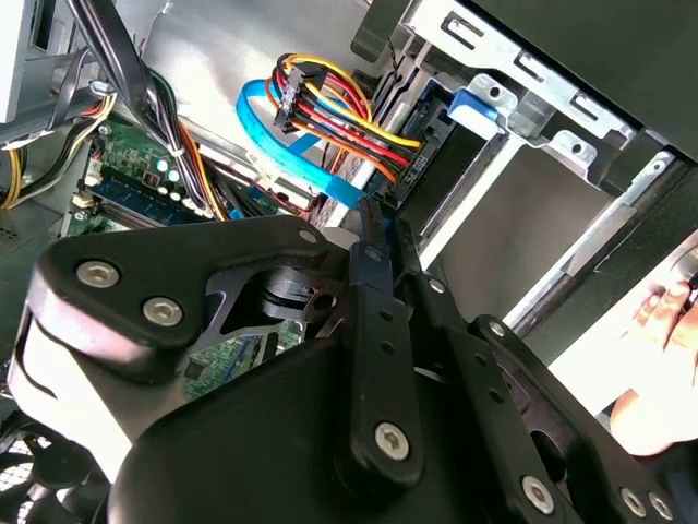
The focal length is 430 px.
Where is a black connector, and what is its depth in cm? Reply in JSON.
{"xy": [303, 71], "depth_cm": 14.0}
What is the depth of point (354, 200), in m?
0.165
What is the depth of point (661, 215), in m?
0.142
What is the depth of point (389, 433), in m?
0.067
